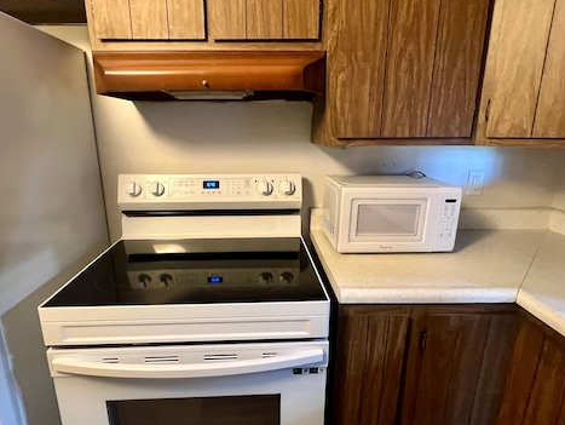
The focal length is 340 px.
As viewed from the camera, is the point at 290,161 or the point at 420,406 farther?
the point at 290,161

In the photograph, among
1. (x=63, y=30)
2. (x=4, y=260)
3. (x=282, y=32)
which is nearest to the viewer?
(x=4, y=260)

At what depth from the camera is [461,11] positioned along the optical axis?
3.67ft

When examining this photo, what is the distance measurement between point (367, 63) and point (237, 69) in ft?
1.41

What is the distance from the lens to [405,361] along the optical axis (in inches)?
43.2

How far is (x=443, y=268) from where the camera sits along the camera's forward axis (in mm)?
1202

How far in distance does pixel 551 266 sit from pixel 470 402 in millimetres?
552

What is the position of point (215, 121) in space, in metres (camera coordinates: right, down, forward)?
(-0.30, -0.41, 1.52)

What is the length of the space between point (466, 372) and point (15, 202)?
1475mm

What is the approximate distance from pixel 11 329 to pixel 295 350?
790mm

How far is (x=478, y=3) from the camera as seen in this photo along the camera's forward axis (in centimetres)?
112

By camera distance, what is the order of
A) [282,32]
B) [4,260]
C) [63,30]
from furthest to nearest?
[63,30] → [282,32] → [4,260]

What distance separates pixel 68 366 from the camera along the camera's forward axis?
909 mm

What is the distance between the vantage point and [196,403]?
1.08m

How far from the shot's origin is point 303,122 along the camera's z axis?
1.55 meters

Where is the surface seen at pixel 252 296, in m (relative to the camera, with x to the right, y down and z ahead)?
(-0.09, 0.25, 1.00)

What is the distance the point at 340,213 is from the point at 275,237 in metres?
0.38

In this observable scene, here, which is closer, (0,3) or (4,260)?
(4,260)

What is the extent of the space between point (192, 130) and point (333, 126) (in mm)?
672

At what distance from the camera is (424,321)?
107cm

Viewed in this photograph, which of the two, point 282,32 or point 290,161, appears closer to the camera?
point 282,32

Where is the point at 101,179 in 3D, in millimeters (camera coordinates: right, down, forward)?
(-830, -149, 1530)

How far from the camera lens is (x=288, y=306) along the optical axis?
3.16 ft
